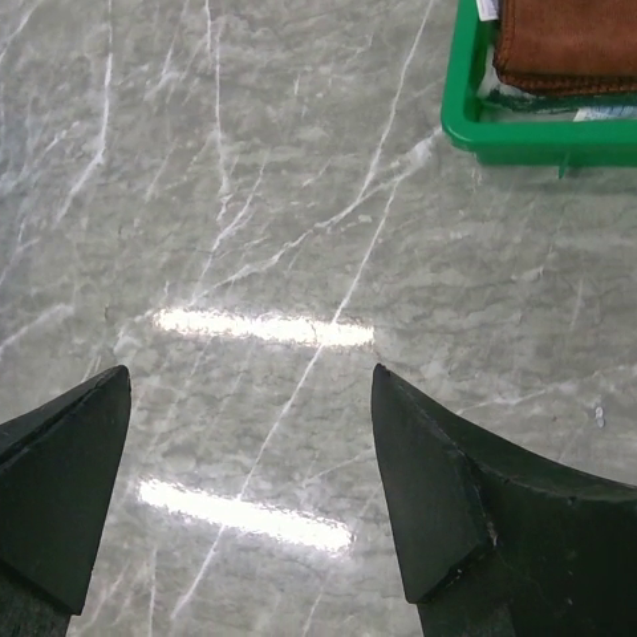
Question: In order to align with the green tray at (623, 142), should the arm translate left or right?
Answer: right

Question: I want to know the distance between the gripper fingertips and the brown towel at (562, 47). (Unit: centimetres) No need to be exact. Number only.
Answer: 24

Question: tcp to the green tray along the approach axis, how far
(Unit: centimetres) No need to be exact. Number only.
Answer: 13

